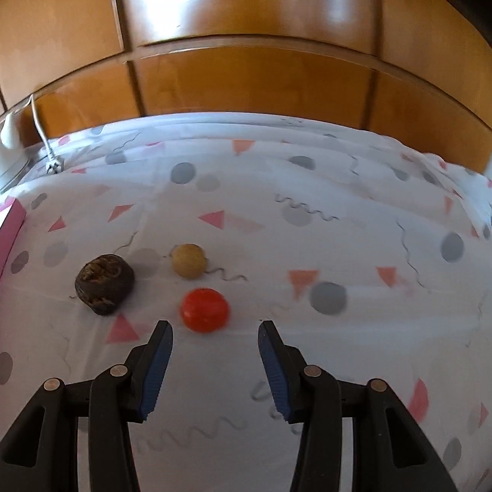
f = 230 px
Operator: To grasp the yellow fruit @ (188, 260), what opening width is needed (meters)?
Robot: Just about 0.026 meters.
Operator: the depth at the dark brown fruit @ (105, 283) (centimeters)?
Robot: Roughly 14.9 centimeters.
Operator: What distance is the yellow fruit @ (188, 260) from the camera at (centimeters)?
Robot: Roughly 16.3 centimeters.
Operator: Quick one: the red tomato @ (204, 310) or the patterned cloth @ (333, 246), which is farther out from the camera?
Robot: The patterned cloth.
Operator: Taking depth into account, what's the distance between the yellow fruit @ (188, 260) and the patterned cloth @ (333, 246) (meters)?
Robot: It comes to 0.125 meters.
